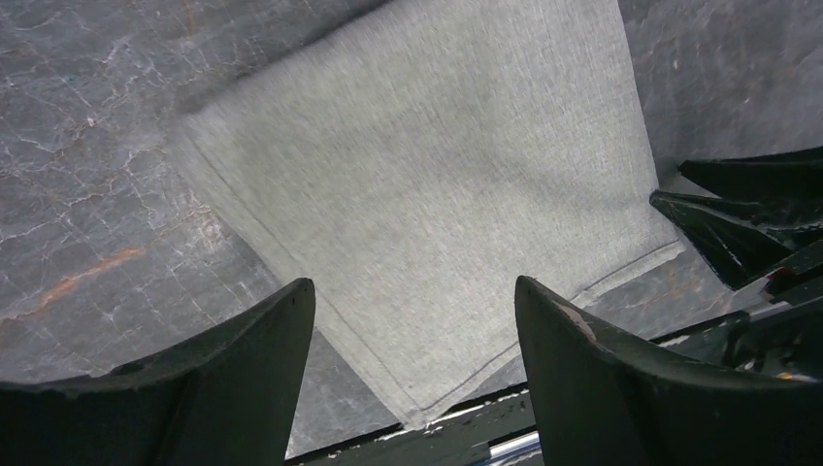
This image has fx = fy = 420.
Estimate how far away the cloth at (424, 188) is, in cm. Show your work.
True size ≈ 25.5 cm
Edges: (288, 281), (628, 52)
Apparent size = √((628 - 288)² + (281 - 52)²) = 410 px
Distance from the camera = focal length × true size / apparent size = 420 × 25.5 / 410 = 26.1 cm
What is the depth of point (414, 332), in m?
0.284
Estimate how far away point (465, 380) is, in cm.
31.1
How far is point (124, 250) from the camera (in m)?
0.212
